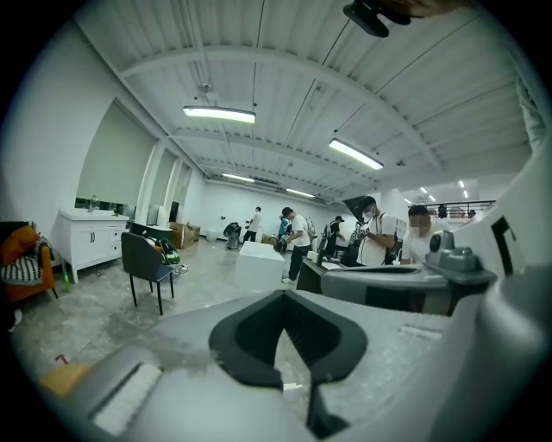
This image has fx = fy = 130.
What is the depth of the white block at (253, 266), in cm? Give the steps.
Physical size ≈ 74.7 cm
Opposite edges: (235, 263), (282, 273)
Size in the image = sqrt((282 - 235)^2 + (273 - 263)^2) = 48 px
Distance = focal length * physical size / size in the image = 130 * 74.7 / 48 = 202.3 cm
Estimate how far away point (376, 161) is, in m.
1.925
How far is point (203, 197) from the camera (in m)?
4.738
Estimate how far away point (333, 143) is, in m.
1.803
